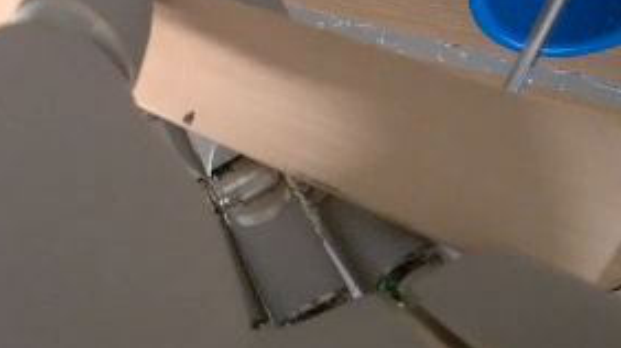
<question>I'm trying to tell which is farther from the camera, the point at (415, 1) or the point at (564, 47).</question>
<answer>The point at (415, 1)</answer>
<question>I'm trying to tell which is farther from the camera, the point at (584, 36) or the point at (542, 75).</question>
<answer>The point at (542, 75)</answer>
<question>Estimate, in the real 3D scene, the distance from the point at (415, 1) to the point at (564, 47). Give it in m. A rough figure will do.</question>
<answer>0.10 m</answer>
